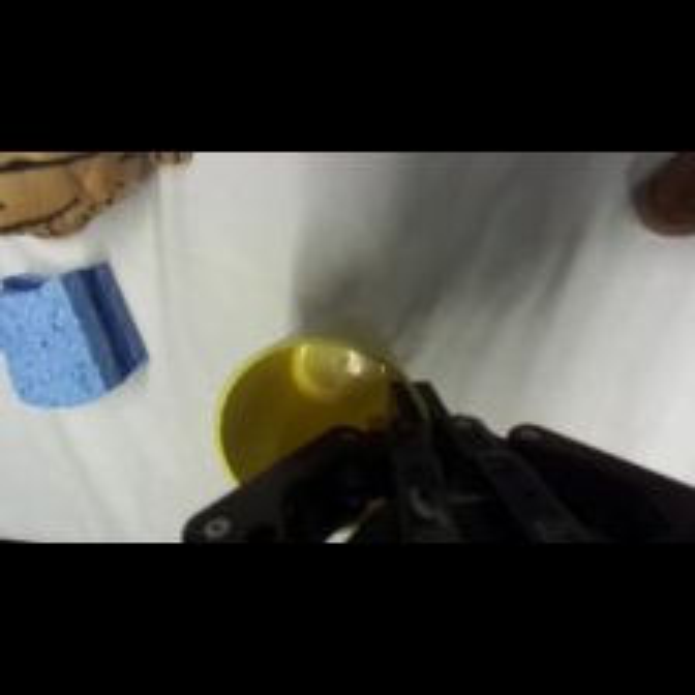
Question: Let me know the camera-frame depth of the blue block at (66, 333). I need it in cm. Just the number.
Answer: 20.7

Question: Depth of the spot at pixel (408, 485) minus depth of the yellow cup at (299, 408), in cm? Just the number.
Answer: -11.5

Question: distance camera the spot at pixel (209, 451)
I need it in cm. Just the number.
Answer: 28.1

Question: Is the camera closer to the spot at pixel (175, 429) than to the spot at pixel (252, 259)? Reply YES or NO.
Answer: NO

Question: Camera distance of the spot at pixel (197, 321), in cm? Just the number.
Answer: 24.2

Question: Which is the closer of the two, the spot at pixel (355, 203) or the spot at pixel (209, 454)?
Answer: spot at pixel (355, 203)

